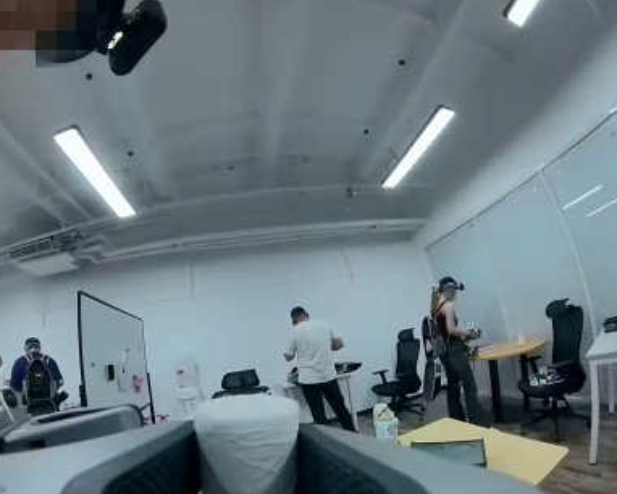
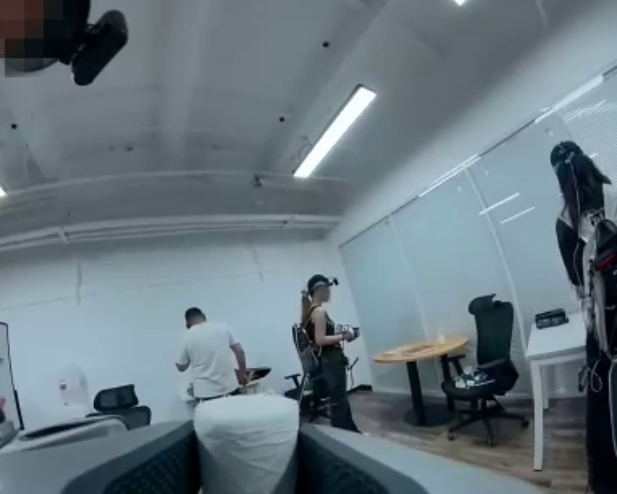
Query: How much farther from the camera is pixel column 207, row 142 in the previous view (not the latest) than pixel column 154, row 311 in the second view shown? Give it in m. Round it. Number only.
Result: 0.4
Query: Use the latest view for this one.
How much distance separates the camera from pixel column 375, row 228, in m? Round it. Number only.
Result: 3.2
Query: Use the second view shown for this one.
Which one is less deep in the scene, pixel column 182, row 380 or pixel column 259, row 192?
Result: pixel column 182, row 380
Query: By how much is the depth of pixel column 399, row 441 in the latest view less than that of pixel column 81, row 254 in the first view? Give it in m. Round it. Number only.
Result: 0.6
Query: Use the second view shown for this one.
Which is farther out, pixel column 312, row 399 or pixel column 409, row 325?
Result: pixel column 409, row 325
